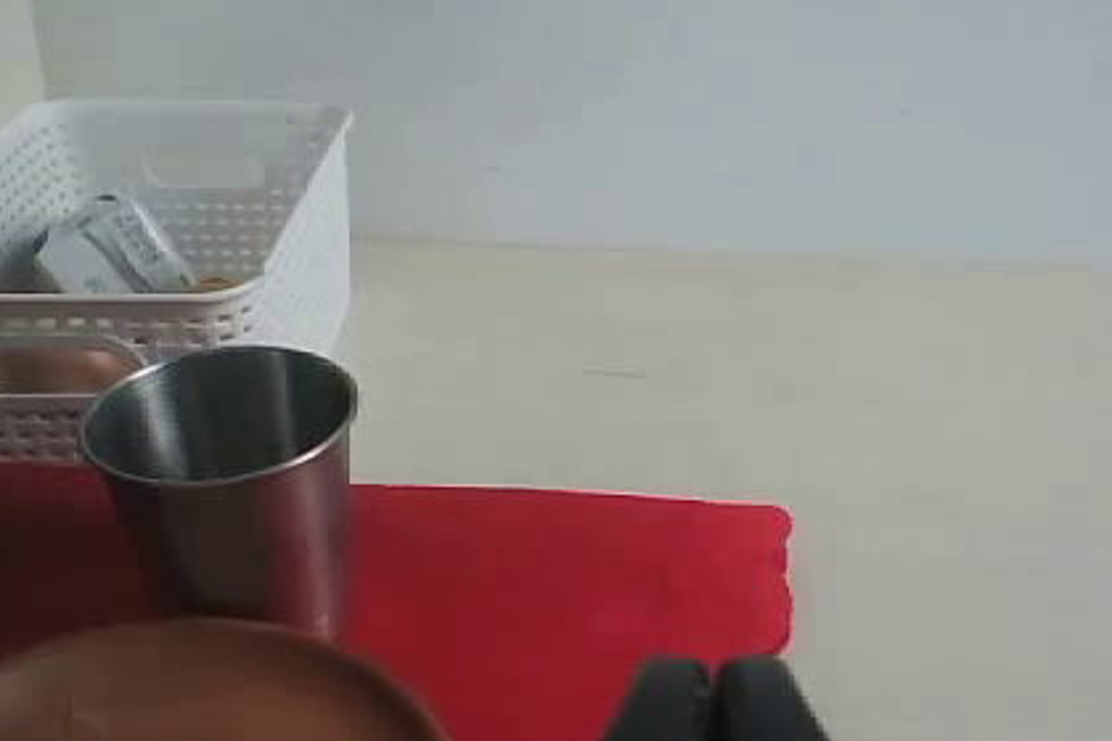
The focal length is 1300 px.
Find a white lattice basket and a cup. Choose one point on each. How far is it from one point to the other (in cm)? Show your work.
White lattice basket: at (242, 178), depth ≈ 62.9 cm
Cup: at (218, 448), depth ≈ 41.6 cm
Gap in the image plane ≈ 13.8 cm
Depth gap = 62.9 − 41.6 = 21.3 cm
Distance = √(gap in the image plane² + depth gap²) = √(13.8² + 21.3²) = 25.4 cm
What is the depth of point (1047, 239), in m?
0.685
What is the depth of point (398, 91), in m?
0.659
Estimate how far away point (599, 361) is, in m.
0.590
